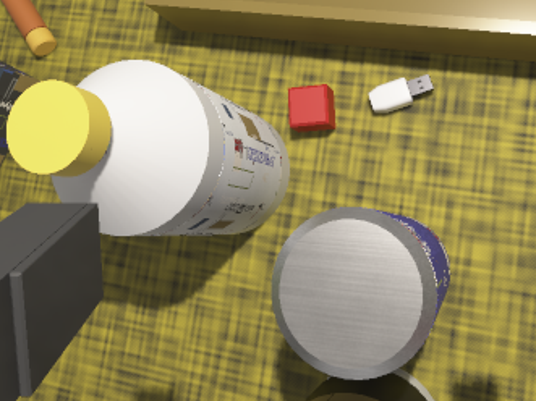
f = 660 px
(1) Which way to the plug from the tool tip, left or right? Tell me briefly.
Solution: My answer: right.
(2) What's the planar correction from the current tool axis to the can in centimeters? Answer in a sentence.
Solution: Move 1.2 cm to the right and 3.3 cm down to align with the can.
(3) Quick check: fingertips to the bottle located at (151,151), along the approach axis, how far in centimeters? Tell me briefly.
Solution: Roughly 8.4 cm ahead of the tips.
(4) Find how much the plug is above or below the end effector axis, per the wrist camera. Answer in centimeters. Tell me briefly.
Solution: Approximately 0.8 cm up.
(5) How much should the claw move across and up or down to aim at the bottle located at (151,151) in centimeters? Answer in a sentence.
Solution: Adjust 5.9 cm to the left and 0.3 cm up.
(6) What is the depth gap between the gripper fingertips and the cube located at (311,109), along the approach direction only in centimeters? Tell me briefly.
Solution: Around 19.3 cm forward.
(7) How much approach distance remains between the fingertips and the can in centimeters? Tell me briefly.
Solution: 5.3 cm ahead.
